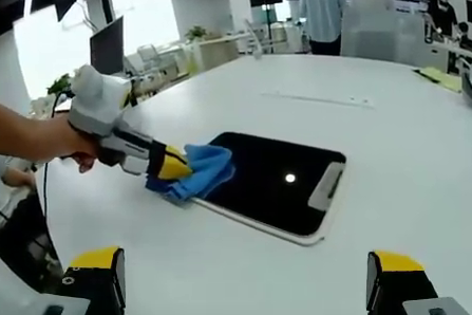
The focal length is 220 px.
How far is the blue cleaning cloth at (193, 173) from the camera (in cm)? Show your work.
Real size: about 10.4 cm
Edge pixels: (167, 197), (224, 148)
Size in pixels = sqrt((224 - 167)^2 + (197 - 148)^2) = 75 px
Distance from the camera = focal length * real size / size in pixels = 220 * 10.4 / 75 = 30.5 cm
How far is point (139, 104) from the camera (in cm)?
76.4
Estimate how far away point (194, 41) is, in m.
3.980
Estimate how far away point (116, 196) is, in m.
0.316
